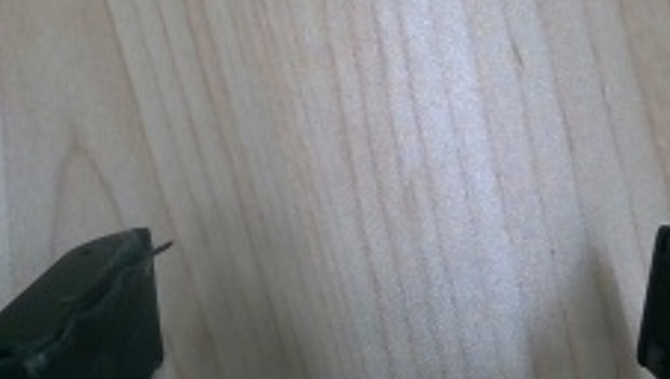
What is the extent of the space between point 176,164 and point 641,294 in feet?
0.28

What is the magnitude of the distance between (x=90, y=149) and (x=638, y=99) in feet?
0.33

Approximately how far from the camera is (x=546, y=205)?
0.11m

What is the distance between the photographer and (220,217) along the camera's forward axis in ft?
0.37

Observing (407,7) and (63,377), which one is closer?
(63,377)

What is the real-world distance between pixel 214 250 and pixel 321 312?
21 mm

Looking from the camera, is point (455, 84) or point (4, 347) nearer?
point (4, 347)

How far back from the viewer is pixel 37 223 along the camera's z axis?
0.11 metres

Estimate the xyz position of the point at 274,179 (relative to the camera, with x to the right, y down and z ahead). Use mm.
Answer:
(-11, -2, 115)

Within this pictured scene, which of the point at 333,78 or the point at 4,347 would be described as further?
the point at 333,78

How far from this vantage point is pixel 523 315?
110mm

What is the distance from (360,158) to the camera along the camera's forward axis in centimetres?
11.6

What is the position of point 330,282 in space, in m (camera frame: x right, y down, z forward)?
(-0.001, 0.016, 0.111)

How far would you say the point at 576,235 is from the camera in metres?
0.11

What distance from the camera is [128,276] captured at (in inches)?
3.13

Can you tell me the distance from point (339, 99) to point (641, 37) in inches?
2.28

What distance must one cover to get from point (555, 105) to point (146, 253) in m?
0.08

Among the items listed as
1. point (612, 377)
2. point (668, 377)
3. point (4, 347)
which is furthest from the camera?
point (612, 377)

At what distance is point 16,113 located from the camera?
116 millimetres

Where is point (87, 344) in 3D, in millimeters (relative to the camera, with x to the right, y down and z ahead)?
(-27, 17, 69)

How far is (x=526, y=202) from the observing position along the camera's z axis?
11.4 cm

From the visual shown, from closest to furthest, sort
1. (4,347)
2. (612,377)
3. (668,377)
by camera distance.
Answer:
(4,347), (668,377), (612,377)
